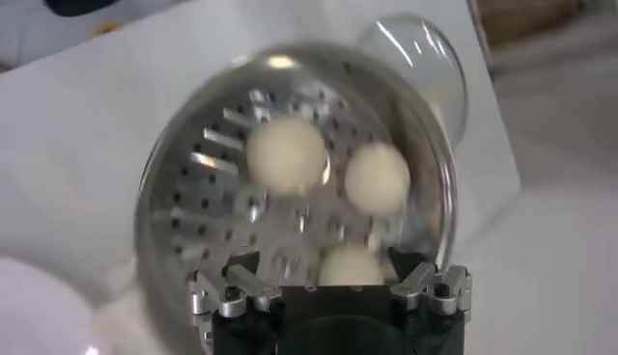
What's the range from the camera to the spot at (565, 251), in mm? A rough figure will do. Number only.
558

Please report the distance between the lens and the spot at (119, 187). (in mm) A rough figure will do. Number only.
389

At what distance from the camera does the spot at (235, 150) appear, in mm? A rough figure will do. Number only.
293

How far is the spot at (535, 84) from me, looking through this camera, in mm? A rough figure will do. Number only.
1204

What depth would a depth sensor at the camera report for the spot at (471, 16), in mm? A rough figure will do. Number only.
636

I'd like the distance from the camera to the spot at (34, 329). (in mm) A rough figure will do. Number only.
354

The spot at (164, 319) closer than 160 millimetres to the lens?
no

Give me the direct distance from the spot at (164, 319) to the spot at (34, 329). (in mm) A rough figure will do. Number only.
233

